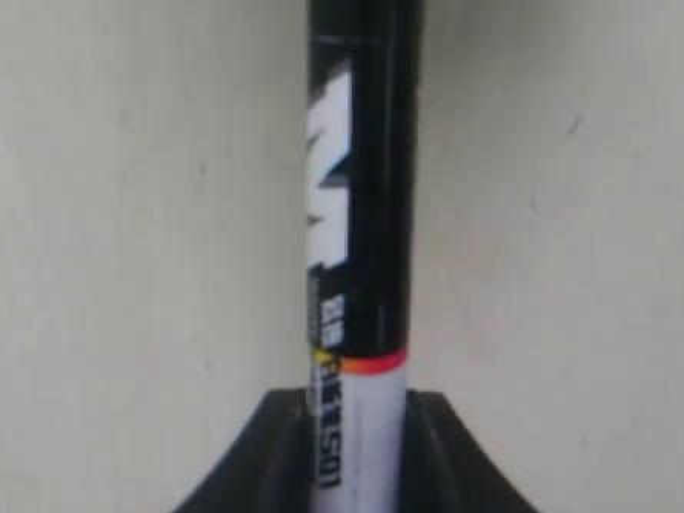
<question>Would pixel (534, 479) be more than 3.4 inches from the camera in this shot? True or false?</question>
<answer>true</answer>
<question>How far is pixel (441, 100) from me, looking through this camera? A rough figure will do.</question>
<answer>Close to 5 inches.</answer>
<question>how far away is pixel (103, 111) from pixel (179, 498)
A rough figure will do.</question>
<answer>Straight line: 3 inches.</answer>
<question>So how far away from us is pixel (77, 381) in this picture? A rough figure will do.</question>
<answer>The depth is 7 inches.</answer>
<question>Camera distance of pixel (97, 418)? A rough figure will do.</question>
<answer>7 inches from the camera.</answer>
